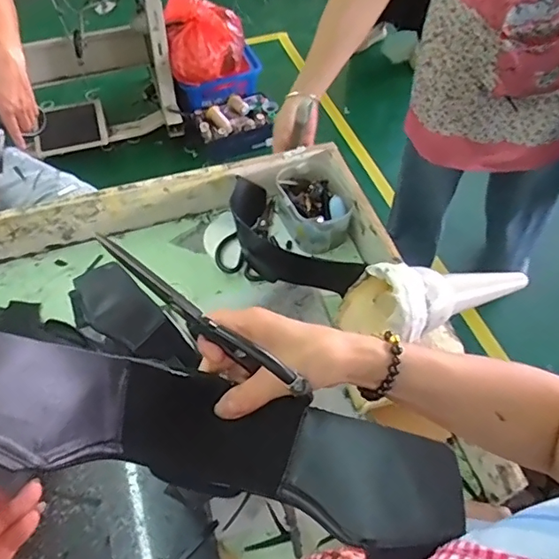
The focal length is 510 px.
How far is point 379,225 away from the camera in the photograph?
0.717m

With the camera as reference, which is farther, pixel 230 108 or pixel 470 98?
pixel 230 108

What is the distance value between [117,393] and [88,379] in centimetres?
2.4

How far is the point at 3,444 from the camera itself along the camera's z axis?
284 millimetres

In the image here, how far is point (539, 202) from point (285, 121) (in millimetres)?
874

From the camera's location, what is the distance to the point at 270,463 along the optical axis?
365 millimetres

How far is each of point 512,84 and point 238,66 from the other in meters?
1.093

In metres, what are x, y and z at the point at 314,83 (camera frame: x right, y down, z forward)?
(0.061, -0.342, 0.877)

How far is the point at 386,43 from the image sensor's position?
2232 mm

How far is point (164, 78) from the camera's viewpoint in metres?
1.786

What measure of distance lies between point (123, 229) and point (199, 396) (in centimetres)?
49.7

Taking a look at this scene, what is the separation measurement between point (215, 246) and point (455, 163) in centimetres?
69.8

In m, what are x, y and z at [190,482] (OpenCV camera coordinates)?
(-0.062, 0.140, 0.367)

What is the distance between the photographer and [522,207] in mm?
1428

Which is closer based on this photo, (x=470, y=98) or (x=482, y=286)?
(x=482, y=286)

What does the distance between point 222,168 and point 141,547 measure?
50.7 centimetres

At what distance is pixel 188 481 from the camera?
36.6cm

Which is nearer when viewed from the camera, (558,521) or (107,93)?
(558,521)

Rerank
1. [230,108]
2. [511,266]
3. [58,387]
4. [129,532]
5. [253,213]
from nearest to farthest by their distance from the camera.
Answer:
[58,387] < [129,532] < [253,213] < [511,266] < [230,108]

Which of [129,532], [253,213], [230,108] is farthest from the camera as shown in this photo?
[230,108]

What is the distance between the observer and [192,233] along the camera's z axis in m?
0.813

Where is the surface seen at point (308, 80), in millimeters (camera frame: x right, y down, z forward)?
(51, -352, 886)

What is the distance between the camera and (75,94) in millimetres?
2070
